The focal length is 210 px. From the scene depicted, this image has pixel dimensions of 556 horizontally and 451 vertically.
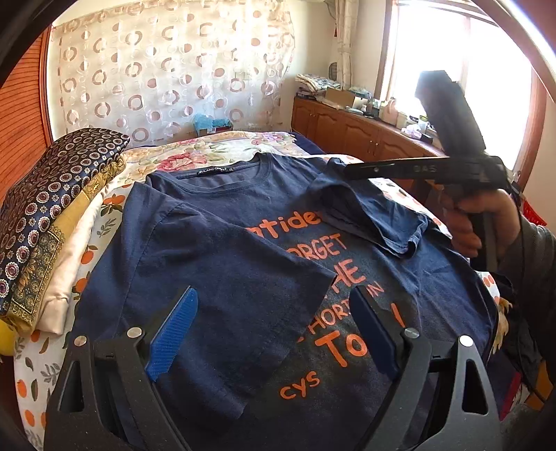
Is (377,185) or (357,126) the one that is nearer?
(377,185)

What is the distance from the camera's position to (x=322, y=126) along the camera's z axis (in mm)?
1735

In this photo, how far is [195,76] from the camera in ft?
4.648

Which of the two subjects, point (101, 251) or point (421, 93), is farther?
point (101, 251)

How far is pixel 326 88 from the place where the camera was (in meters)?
1.594

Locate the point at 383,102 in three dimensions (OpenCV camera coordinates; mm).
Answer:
(954, -1131, 1419)

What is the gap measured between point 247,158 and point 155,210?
0.887 metres

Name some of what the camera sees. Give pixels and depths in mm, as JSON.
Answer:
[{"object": "wooden cabinet", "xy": [347, 128], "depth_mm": 1494}, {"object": "sleeve", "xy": [375, 212], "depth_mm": 283}, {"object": "navy T-shirt", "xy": [222, 243], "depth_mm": 212}]

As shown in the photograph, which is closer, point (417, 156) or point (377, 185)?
point (377, 185)

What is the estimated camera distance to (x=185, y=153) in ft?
3.414

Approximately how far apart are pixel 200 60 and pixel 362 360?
6.962 feet

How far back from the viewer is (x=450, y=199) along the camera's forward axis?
0.505 ft

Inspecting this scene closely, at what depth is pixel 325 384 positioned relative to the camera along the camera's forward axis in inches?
4.95

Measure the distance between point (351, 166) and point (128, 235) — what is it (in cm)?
25.0

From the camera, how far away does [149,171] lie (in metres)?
0.884

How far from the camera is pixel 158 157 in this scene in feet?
3.291

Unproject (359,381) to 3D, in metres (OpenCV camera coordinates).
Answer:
(0.066, 0.114, 0.126)

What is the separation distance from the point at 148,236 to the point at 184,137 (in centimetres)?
192.1
